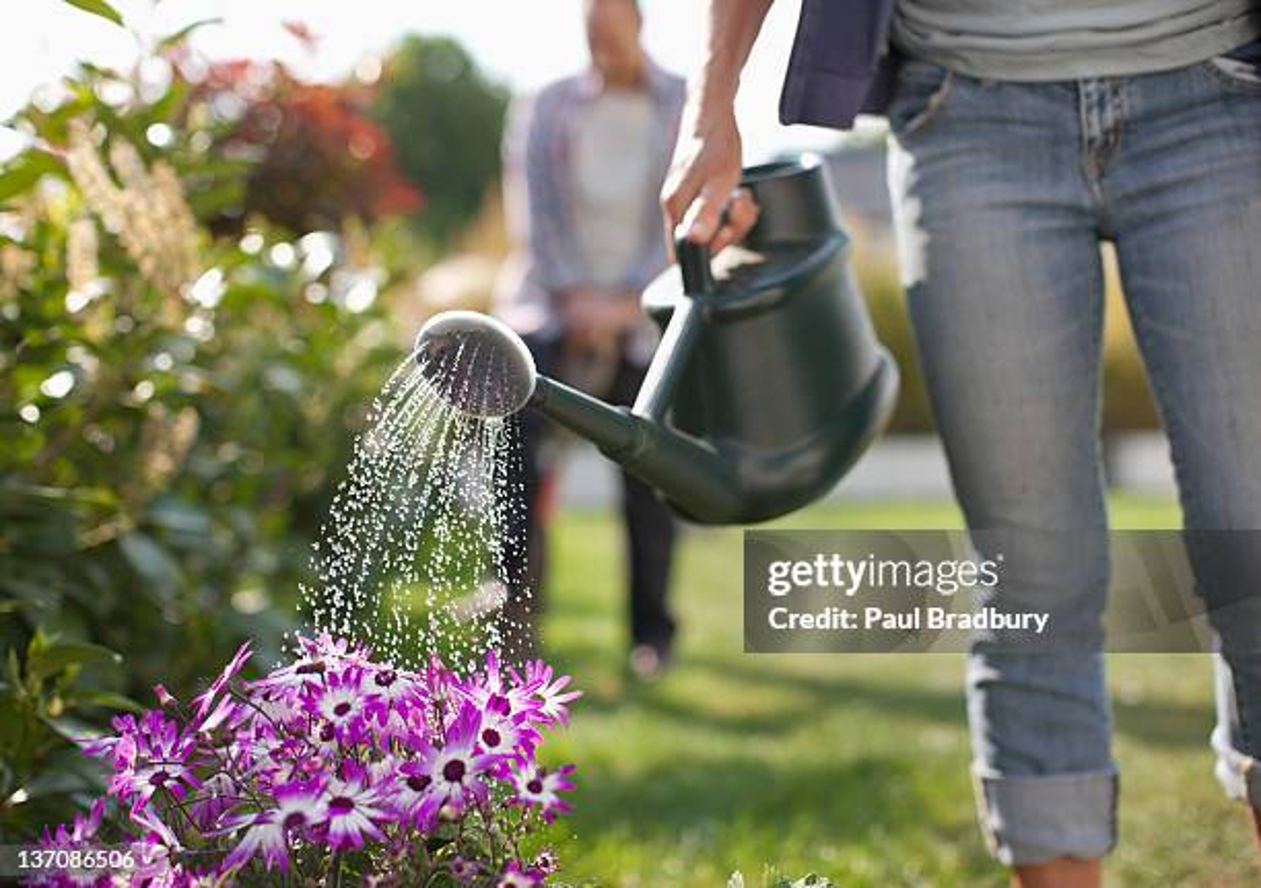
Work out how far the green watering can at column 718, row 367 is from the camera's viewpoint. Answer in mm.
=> around 3366 mm
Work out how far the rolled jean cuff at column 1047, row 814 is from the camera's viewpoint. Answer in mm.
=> around 3324 mm
